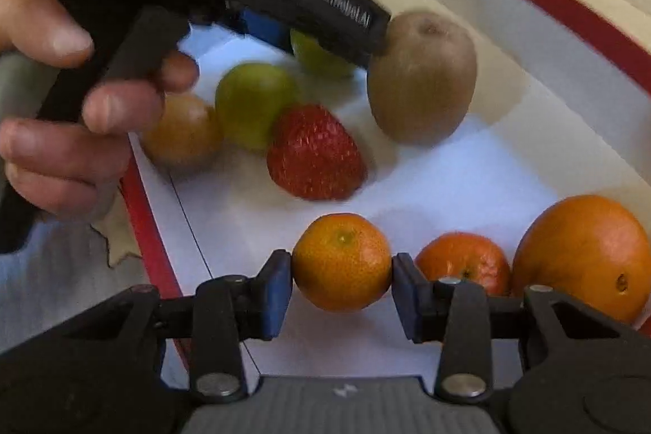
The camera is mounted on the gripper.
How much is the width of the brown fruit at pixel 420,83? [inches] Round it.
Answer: 2 in wide.
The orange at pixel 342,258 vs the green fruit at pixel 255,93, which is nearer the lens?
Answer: The orange is in front.
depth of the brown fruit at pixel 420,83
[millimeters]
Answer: Close to 167 mm.
